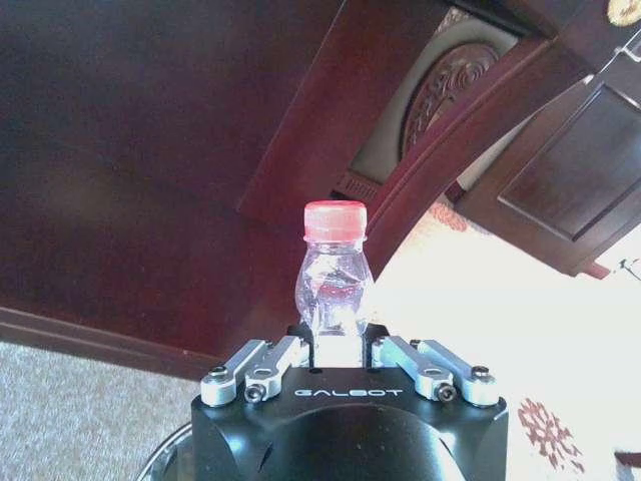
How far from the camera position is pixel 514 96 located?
0.424m

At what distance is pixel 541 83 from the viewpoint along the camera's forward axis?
407 millimetres

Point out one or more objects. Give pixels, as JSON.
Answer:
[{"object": "bottle", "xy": [334, 289]}]

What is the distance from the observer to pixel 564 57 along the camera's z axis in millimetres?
383

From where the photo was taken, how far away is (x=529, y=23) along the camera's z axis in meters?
0.369
